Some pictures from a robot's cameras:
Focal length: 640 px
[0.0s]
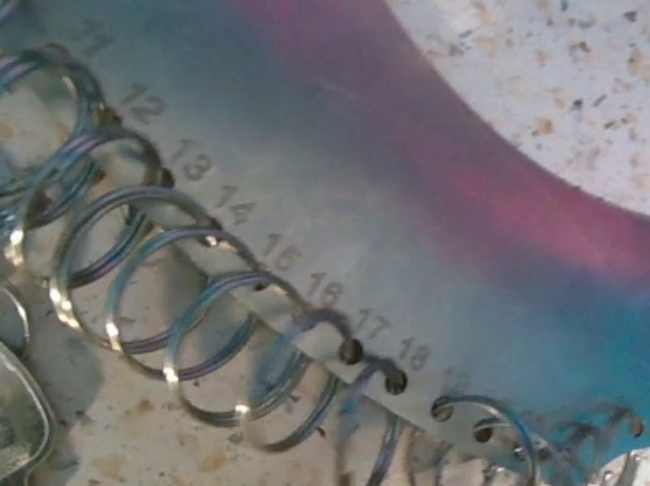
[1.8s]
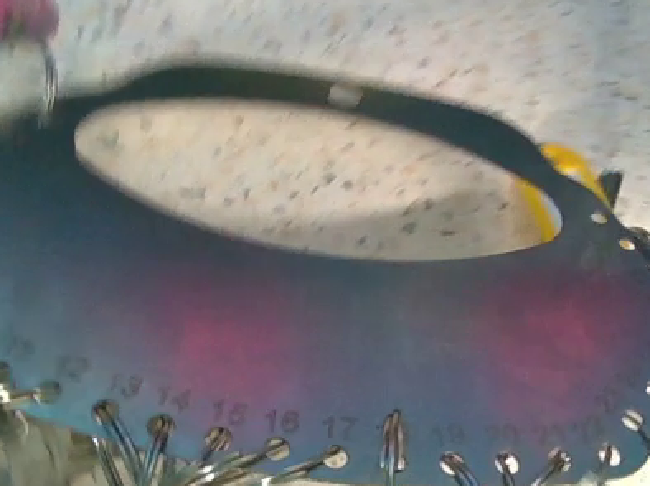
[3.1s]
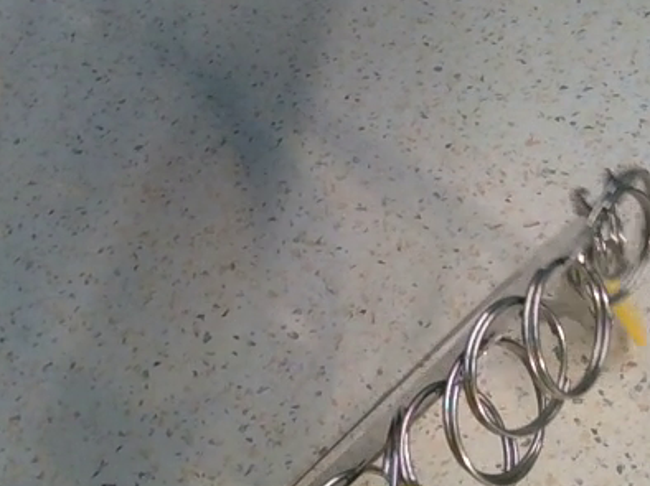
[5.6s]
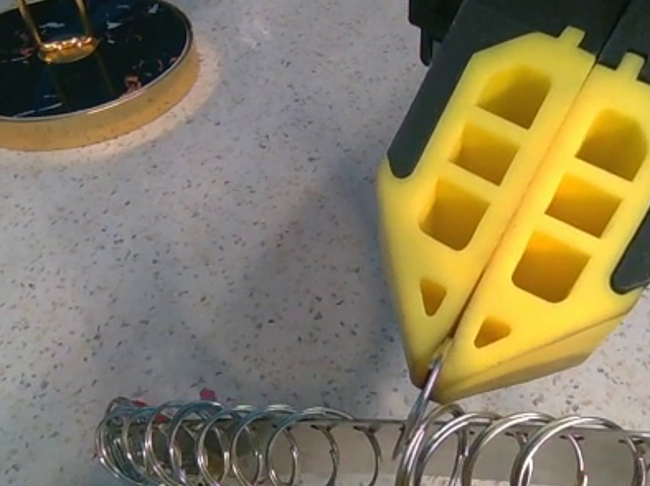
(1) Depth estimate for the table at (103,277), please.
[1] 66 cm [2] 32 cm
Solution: 2
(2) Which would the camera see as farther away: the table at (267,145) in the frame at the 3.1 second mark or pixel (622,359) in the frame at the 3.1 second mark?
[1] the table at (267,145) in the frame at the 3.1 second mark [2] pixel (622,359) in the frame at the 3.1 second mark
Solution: 1
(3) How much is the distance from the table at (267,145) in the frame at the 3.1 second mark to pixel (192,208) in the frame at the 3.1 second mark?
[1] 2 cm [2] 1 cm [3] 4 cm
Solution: 3
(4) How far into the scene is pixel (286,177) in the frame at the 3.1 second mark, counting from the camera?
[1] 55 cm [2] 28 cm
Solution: 2
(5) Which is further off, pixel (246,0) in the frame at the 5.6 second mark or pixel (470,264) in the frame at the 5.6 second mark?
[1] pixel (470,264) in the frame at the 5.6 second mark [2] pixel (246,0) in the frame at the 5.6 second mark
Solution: 2
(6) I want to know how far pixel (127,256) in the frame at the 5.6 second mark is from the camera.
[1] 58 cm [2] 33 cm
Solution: 2
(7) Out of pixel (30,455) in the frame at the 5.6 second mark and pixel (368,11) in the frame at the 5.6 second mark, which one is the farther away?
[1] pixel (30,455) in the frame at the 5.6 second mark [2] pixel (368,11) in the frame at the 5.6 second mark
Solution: 2
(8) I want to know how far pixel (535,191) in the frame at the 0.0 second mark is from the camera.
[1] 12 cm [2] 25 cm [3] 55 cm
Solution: 1
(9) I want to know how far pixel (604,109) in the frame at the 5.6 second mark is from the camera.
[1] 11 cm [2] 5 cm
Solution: 1
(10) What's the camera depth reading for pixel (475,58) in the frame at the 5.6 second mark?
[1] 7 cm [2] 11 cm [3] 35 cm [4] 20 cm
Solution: 2
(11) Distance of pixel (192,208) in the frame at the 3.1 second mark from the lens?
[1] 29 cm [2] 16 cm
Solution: 1
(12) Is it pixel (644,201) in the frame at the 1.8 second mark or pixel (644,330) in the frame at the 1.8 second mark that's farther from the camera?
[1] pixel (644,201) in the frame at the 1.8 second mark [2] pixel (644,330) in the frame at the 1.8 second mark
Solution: 1
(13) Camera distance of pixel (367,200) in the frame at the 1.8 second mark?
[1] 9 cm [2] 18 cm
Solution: 2
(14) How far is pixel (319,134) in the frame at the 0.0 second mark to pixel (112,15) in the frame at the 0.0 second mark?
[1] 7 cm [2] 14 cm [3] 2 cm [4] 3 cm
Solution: 4
